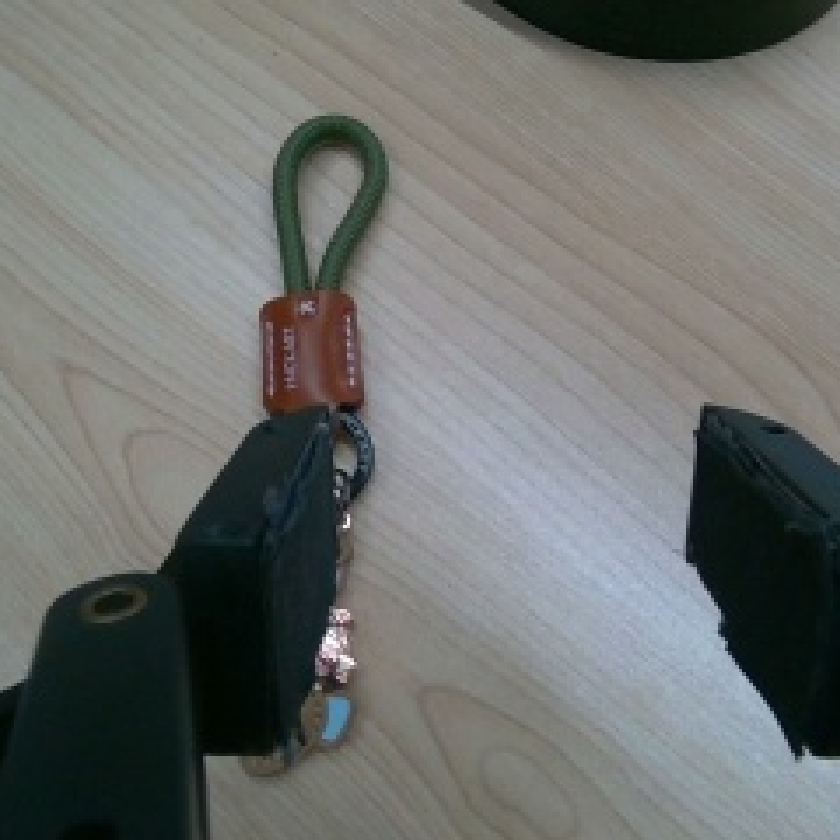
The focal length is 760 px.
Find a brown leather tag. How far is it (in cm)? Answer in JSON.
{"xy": [309, 323], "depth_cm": 19.7}
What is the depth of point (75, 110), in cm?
23.9
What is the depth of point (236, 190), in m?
0.227
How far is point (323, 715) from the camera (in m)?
0.169
